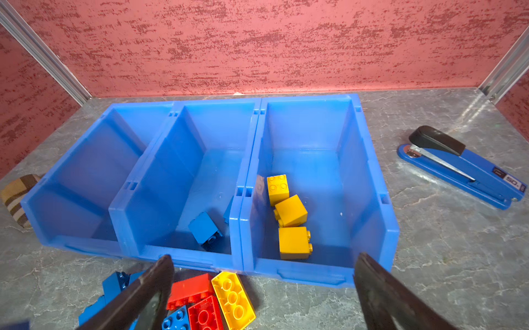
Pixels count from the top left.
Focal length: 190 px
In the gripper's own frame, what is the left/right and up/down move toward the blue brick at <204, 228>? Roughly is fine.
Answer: 9 cm to the left and 12 cm down
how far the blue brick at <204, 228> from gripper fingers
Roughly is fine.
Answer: 20 cm
